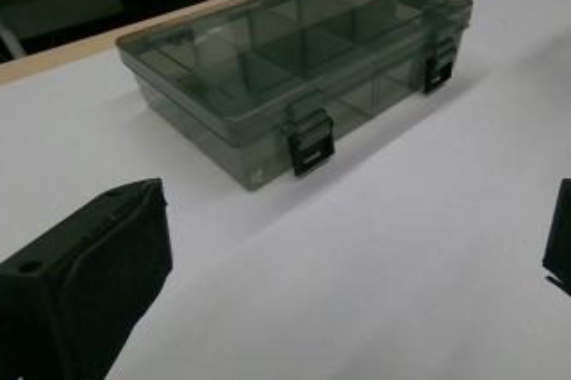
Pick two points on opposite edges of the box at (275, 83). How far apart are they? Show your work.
Actual span ≈ 21.4 cm
Endpoints: (165, 120), (469, 19)
Span in the image = √((469 − 165)² + (120 − 19)²) = 320 px
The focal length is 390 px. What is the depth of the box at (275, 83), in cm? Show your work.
Depth = focal length × actual span ÷ span in the image = 390 × 21.4 ÷ 320 = 26.1 cm
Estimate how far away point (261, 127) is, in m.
0.182
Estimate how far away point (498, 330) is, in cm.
14.9
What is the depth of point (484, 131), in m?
0.240
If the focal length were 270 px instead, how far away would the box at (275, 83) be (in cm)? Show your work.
Depth = focal length × actual span ÷ span in the image = 270 × 21.4 ÷ 320 = 18.1 cm
